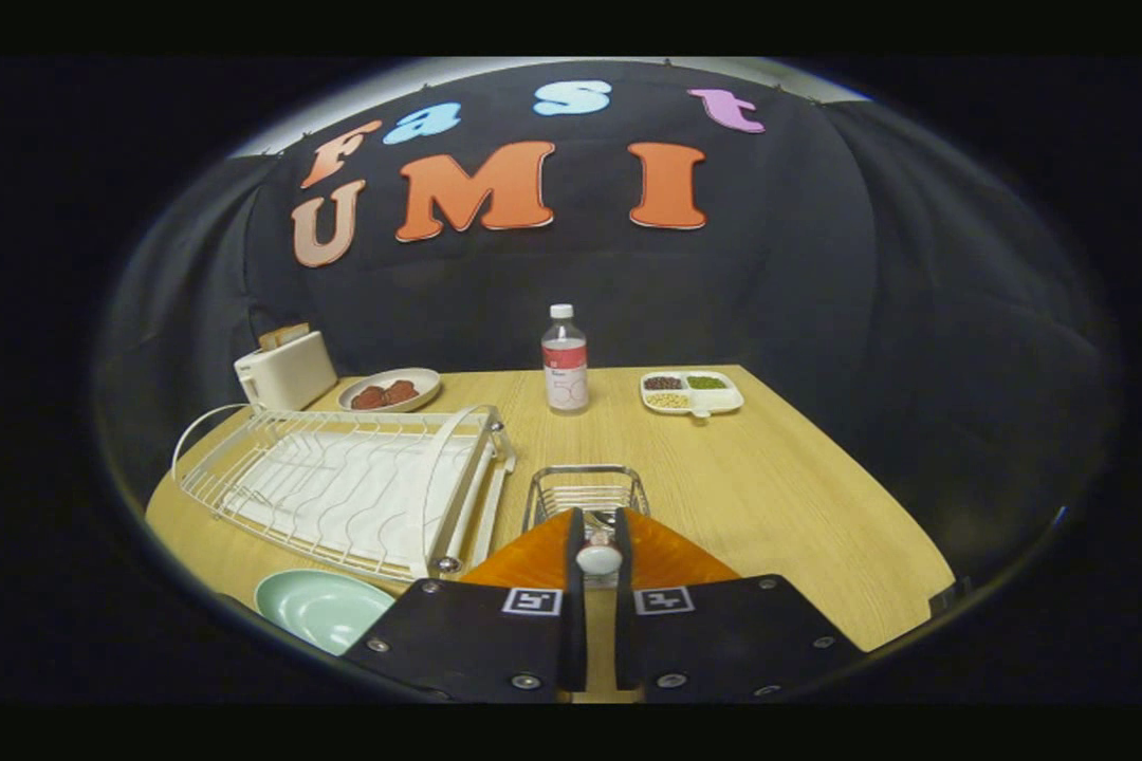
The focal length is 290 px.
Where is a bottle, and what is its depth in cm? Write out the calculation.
Location: (563, 339)
Edges: (563, 303), (565, 413)
Size in pixels = sqrt((565 - 563)**2 + (413 - 303)**2) = 110 px
Real size ~ 16.6 cm
Distance from the camera = focal length * real size / size in pixels = 290 * 16.6 / 110 = 43.8 cm
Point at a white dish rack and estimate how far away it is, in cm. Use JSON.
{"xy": [351, 484], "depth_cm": 27.9}
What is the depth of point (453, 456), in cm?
34.3
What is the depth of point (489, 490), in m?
0.294
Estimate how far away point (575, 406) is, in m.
0.441
